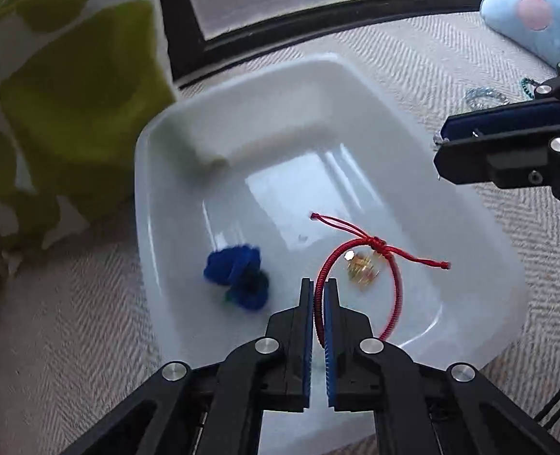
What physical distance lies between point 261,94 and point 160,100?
0.321 ft

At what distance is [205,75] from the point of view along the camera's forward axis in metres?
0.405

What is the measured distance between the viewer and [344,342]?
0.272ft

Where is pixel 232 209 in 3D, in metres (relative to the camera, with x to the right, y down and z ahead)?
(-0.043, -0.016, 0.266)

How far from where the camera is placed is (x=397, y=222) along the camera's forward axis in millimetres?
230

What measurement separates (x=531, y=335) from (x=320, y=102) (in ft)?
0.950

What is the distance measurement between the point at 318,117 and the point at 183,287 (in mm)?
208

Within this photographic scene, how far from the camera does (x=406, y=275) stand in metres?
0.210

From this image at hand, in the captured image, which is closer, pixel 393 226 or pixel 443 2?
pixel 393 226

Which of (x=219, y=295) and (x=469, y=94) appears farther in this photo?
(x=469, y=94)

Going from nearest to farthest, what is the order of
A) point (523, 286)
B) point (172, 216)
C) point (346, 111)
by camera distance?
point (523, 286), point (172, 216), point (346, 111)

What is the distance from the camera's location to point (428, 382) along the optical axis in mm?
65

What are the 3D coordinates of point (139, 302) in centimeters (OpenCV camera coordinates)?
(-13.1, 6.9, 24.6)

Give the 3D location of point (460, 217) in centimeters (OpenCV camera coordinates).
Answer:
(11.4, -0.5, 16.3)

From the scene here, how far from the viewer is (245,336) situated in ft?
0.689

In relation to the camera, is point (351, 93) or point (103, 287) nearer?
point (351, 93)

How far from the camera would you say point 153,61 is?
236 millimetres

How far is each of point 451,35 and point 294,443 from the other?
57.7cm

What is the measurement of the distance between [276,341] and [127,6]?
310 millimetres

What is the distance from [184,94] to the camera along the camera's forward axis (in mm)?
389

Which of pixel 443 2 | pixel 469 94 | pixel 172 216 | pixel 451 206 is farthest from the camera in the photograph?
pixel 443 2

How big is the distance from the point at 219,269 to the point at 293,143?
0.154m

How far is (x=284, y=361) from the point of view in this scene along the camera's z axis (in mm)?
79
